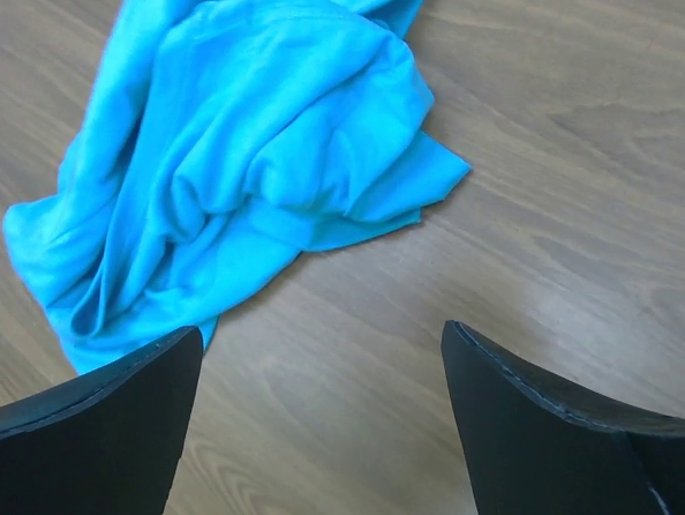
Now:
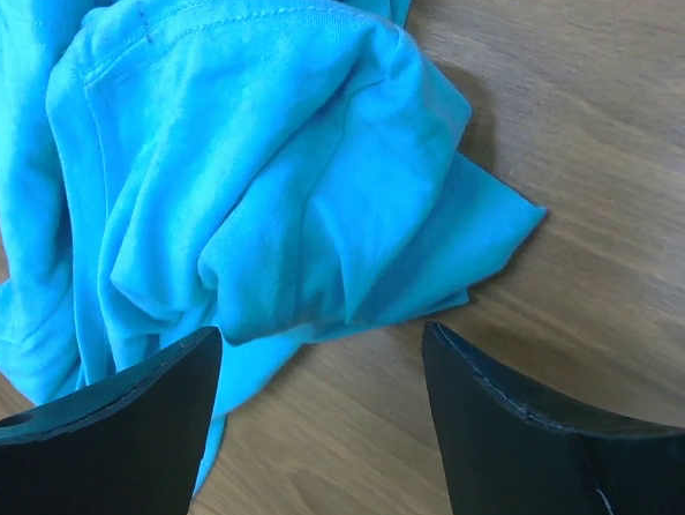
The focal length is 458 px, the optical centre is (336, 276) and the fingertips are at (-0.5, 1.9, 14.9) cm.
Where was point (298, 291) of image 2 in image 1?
[321, 183]
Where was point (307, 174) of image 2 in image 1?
[335, 116]
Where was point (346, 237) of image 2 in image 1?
[355, 155]
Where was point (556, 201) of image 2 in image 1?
[476, 164]
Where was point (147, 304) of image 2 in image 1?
[191, 202]
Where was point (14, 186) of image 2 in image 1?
[108, 102]
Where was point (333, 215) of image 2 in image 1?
[349, 141]
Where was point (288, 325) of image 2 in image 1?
[308, 207]
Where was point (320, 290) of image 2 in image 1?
[334, 186]
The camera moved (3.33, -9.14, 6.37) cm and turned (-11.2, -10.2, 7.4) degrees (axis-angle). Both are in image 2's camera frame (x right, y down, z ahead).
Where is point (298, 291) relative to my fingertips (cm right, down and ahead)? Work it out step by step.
Match in image 1: (321, 183)
Lens distortion: small
With the camera's turn undone = (321, 183) rotated by (11.2, 10.2, -7.4) degrees = (386, 81)
Disparity in y = 81 - 291 = -210 px
Pixels from centre = 81 - 276 = -195 px
Depth = (focal length × move down - pixels from centre × move ahead) / disparity = (458 × (-9.14) - (-195) × 6.37) / (-210) = (-4186.12 - (-1242.15)) / (-210) = -2943.97 / (-210) = 14.0 cm
Right of the camera = (x - centre x) × depth / focal length = (298 - 336) × 14.0 / 458 = -1.2 cm
Down from the camera = (y - centre y) × depth / focal length = (291 - 276) × 14.0 / 458 = 0.5 cm
From the fingertips = (right, down, depth) - fingertips = (-1.2, 0.5, 14.0) - (-0.5, 1.9, 14.9) = (-0.7, -1.4, -0.9) cm
Is that point where the fingertips would close? maybe
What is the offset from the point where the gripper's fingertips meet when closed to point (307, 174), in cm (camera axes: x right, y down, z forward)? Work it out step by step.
Match in image 1: (335, 116)
Lens distortion: small
With the camera's turn undone = (335, 116) rotated by (11.2, 10.2, -7.4) degrees = (392, 0)
Disparity in y = 0 - 174 = -174 px
Pixels from centre = 0 - 276 = -276 px
Depth = (focal length × move down - pixels from centre × move ahead) / disparity = (458 × (-9.14) - (-276) × 6.37) / (-174) = (-4186.12 - (-1758.12)) / (-174) = -2428 / (-174) = 14.0 cm
Right of the camera = (x - centre x) × depth / focal length = (307 - 336) × 14.0 / 458 = -0.9 cm
Down from the camera = (y - centre y) × depth / focal length = (174 - 276) × 14.0 / 458 = -3.1 cm
From the fingertips = (right, down, depth) - fingertips = (-0.9, -3.1, 14.0) - (-0.5, 1.9, 14.9) = (-0.4, -5.0, -0.9) cm
Is that point where the fingertips would close? no
